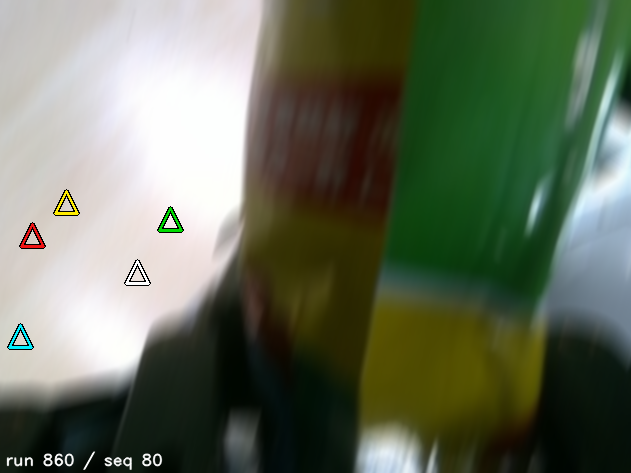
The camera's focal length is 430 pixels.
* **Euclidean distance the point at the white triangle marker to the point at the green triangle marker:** 0.085 m
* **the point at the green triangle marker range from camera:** 0.460 m
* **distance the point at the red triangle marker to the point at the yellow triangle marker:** 0.035 m
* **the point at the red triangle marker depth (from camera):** 0.313 m
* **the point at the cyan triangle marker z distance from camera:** 0.402 m
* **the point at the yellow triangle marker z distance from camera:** 0.314 m
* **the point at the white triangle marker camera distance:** 0.493 m
